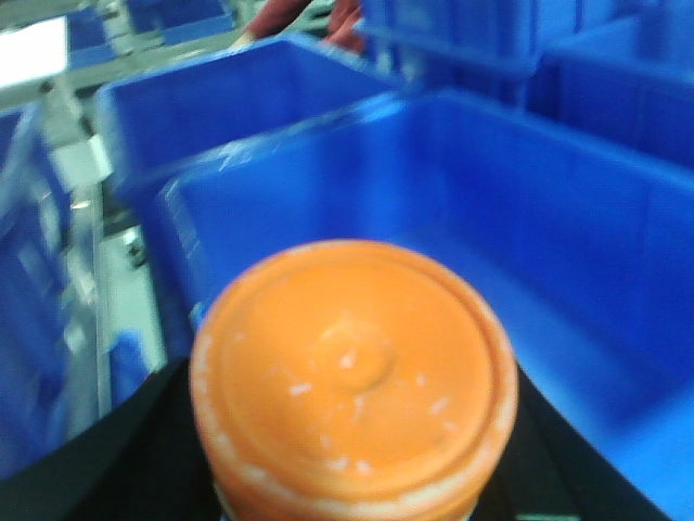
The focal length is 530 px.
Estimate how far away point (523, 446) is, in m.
0.083
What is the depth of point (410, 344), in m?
0.085
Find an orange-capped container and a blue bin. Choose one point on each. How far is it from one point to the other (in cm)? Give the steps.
Orange-capped container: pixel (355, 379), depth ≈ 8.1 cm
Blue bin: pixel (567, 227), depth ≈ 47.7 cm
Difference across the image ≈ 20.9 cm
Depth difference = 47.7 - 8.1 = 39.6 cm
Straight-line distance = √(difference across the image² + depth difference²) = √(20.9² + 39.6²) = 44.8 cm
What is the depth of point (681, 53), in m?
0.674
